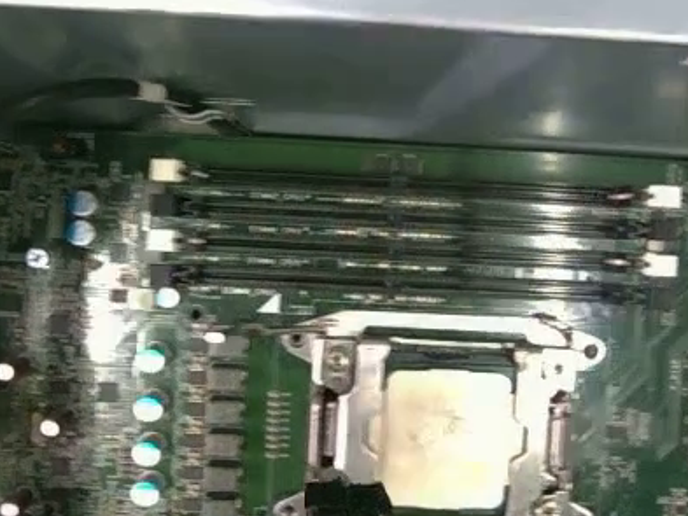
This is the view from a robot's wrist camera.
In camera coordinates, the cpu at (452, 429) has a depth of 219 millimeters.
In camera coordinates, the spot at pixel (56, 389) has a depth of 216 millimeters.
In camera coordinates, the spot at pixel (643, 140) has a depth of 208 millimeters.
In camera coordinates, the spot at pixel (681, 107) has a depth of 161 millimeters.
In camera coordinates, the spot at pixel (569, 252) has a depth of 226 millimeters.
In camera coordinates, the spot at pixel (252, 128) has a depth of 216 millimeters.
